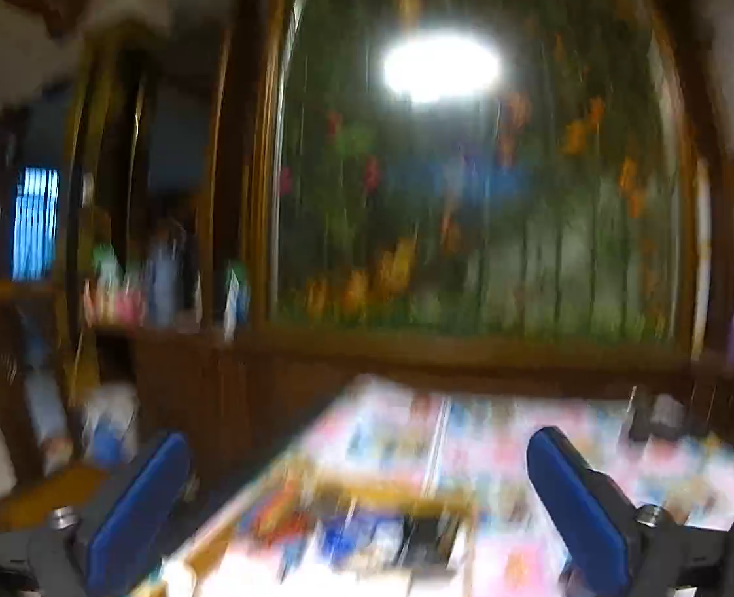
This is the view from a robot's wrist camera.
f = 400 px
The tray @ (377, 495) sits 0.42 m from the camera.
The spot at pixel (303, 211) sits 1.63 m from the camera.
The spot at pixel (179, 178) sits 1.99 m from the camera.
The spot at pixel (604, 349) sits 1.34 m from the camera.
